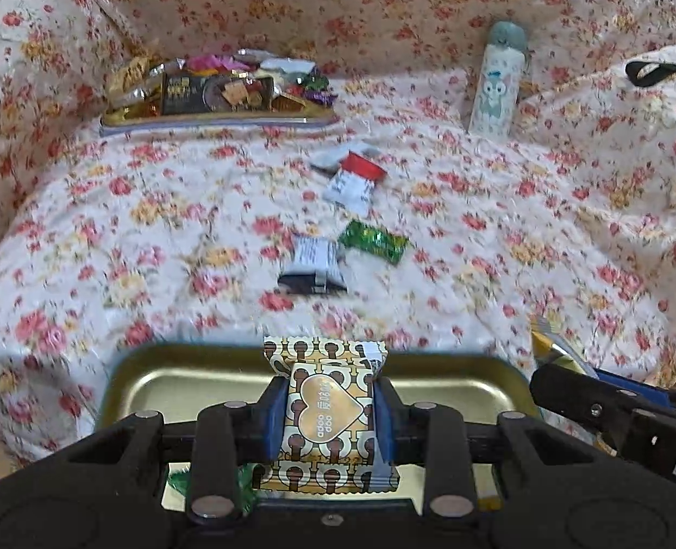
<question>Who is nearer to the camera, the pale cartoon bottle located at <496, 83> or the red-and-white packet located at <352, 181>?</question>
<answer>That's the red-and-white packet.</answer>
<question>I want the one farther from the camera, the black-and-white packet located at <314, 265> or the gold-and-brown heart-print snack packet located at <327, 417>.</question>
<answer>The black-and-white packet is deeper.</answer>
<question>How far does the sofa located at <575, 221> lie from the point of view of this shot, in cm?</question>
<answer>44.0 cm.</answer>
